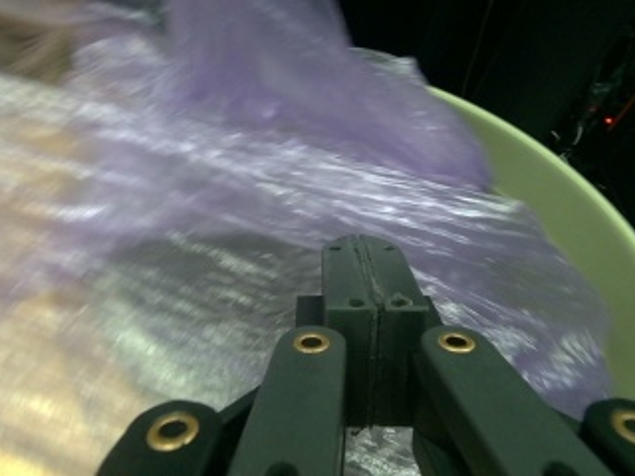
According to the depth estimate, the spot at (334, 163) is 21.8 cm from the camera.
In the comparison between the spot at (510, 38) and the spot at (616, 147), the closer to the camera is the spot at (510, 38).
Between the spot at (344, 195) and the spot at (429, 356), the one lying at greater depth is the spot at (344, 195).
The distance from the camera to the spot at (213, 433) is 5.7 cm.
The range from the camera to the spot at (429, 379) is 6.9 cm.
